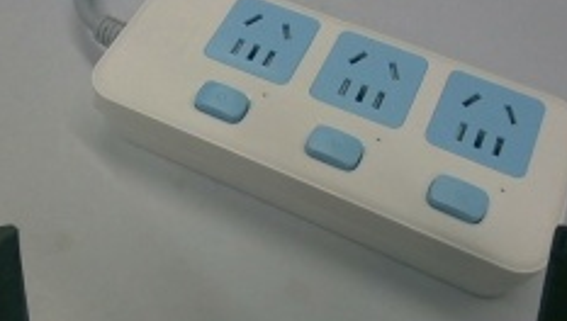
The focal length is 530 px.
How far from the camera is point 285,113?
0.184 metres

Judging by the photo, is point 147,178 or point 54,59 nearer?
point 147,178

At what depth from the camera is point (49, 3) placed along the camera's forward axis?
24.4 centimetres

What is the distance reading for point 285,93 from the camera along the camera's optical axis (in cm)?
18.9

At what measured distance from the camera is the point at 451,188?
0.171 meters

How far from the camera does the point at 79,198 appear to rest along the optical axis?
0.641 feet

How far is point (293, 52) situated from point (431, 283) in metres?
0.096

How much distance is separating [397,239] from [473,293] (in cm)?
3.5

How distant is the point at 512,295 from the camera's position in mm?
187

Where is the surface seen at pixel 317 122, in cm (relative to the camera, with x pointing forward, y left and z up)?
(18.3, -1.1, 1.2)

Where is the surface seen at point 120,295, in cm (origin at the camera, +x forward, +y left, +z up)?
(17.7, 5.7, -4.7)

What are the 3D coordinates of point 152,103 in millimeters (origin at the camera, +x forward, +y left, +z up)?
(184, 46, 20)

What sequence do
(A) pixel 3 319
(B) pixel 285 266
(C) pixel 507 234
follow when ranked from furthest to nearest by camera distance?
(B) pixel 285 266 → (C) pixel 507 234 → (A) pixel 3 319

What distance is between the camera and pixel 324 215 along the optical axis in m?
0.185

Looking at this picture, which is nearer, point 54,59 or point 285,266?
point 285,266

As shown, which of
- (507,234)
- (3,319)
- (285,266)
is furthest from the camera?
(285,266)

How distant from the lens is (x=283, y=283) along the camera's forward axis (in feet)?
0.602

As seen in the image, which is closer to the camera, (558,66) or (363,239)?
(363,239)

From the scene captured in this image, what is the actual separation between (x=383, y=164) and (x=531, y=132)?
0.171ft

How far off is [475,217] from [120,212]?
0.123 meters

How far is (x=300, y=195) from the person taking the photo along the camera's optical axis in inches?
7.11

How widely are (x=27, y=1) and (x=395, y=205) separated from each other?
0.194m

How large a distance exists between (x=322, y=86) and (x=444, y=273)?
7.6 centimetres
